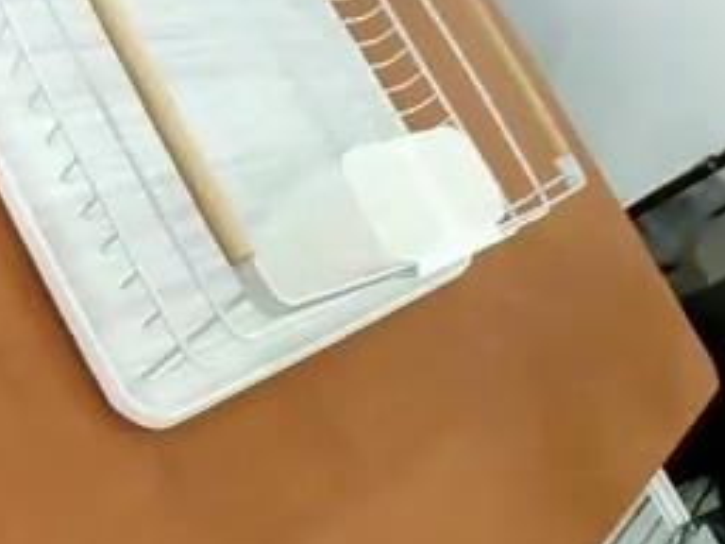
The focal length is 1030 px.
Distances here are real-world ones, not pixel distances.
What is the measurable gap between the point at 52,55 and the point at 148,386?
0.757ft

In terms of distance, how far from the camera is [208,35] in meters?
0.782

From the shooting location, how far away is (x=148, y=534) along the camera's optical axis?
550 millimetres

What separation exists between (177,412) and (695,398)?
0.729 metres

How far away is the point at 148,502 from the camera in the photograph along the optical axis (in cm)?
56.0

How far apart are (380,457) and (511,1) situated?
4.219 ft

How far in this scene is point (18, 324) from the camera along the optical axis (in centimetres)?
55.4

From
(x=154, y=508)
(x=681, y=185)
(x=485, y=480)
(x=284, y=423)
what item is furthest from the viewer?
(x=681, y=185)

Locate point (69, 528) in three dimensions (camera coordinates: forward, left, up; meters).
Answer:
(0.517, 0.156, -0.134)

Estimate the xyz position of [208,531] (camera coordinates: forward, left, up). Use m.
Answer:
(0.577, 0.090, -0.149)

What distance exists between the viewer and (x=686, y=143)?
1727 millimetres

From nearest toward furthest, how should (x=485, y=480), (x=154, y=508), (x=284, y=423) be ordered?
(x=154, y=508) → (x=284, y=423) → (x=485, y=480)

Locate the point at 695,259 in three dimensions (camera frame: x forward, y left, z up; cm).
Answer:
(287.2, -96.3, 4.1)

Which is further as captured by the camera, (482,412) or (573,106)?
(573,106)

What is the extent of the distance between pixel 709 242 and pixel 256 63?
2.303 meters

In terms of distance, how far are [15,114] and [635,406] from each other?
0.673m

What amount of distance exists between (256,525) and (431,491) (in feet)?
0.552

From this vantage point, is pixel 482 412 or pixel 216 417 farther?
pixel 482 412

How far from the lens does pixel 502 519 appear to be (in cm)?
77.1

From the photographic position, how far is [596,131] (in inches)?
71.12

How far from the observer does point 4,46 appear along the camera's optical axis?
0.626 m

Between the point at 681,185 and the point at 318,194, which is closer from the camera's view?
the point at 318,194

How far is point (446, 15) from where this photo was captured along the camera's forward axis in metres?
1.110
